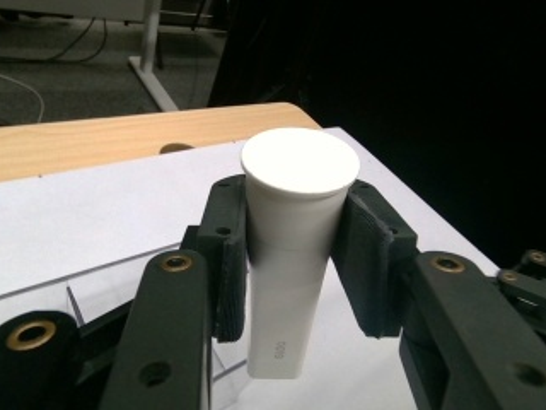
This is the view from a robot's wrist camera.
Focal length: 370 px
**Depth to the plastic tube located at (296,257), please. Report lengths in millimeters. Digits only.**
97

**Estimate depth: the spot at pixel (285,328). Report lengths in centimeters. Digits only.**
11.7

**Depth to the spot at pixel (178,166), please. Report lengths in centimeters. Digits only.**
37.0

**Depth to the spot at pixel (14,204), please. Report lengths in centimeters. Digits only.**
27.8

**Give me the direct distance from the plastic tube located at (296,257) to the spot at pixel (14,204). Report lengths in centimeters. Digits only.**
27.4

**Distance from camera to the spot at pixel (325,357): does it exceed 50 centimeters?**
No

